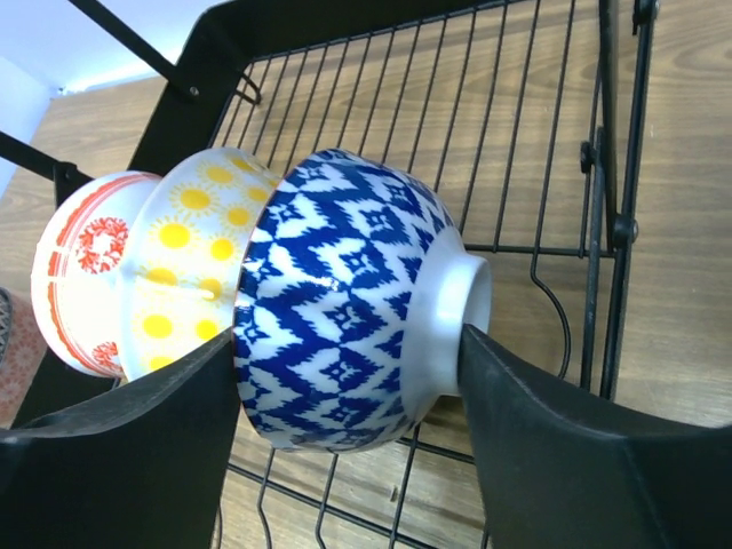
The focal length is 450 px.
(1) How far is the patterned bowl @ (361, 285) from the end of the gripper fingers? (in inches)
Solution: 1.3
